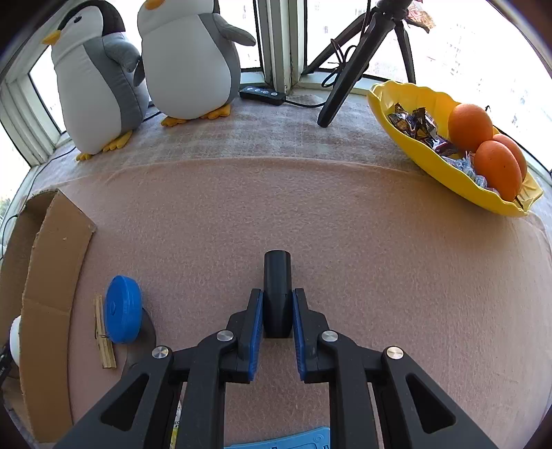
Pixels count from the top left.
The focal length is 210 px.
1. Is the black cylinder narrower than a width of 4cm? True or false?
true
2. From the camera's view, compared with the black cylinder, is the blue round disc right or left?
left
